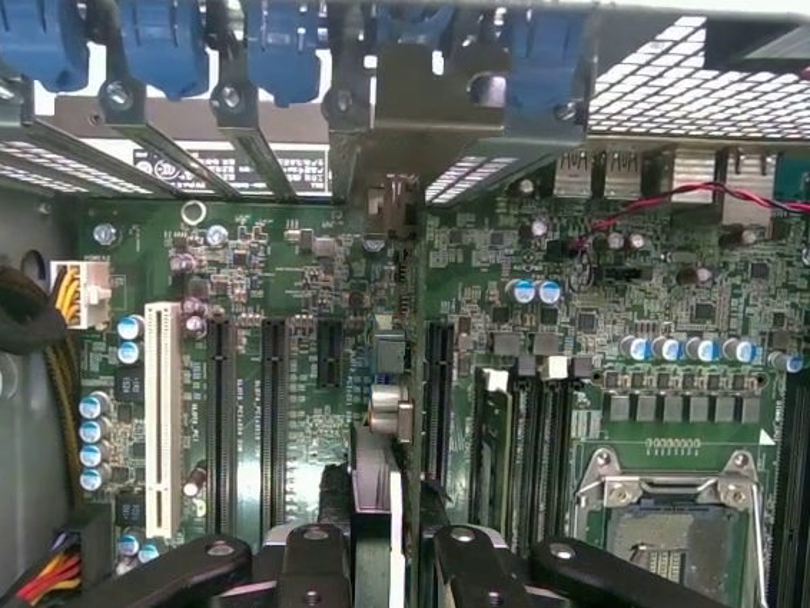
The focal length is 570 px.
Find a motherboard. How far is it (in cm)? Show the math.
Pixel: (596, 372)
Opposite edges: (85, 343), (786, 393)
Size in the image = √((786 - 85)² + (393 - 343)²) = 703 px
Actual size ≈ 27.4 cm
Depth = focal length × actual size / size in the image = 570 × 27.4 / 703 = 22.2 cm
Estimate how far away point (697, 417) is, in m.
0.213
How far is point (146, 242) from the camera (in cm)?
21.1
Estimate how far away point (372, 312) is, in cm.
21.5
